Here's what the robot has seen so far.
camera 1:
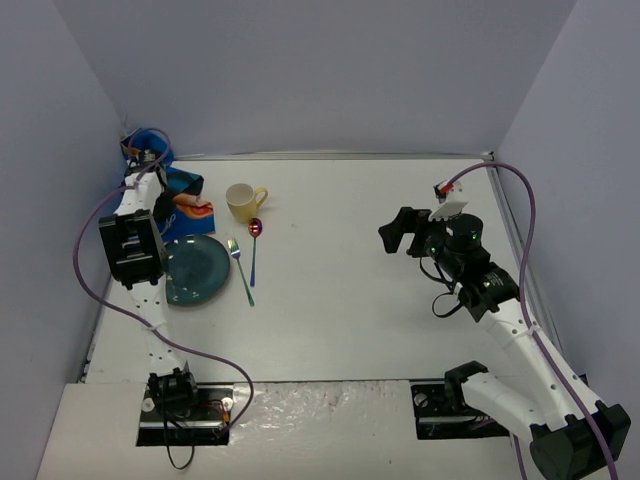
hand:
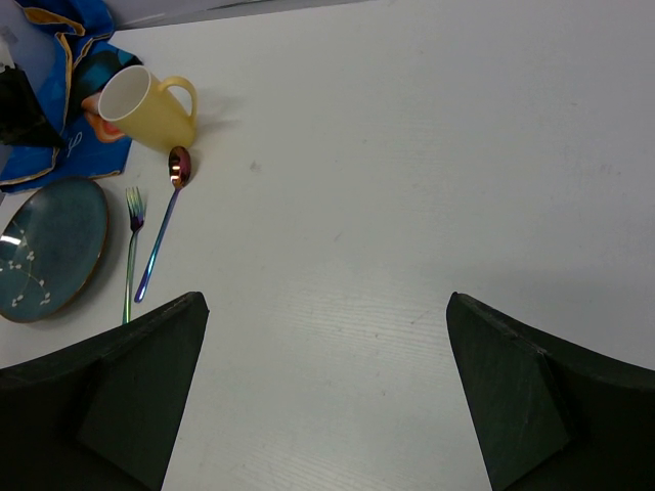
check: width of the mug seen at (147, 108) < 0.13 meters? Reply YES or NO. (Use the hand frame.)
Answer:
YES
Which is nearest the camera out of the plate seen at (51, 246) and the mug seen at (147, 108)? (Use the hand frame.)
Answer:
mug
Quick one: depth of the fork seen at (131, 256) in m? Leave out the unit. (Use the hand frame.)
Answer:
0.521
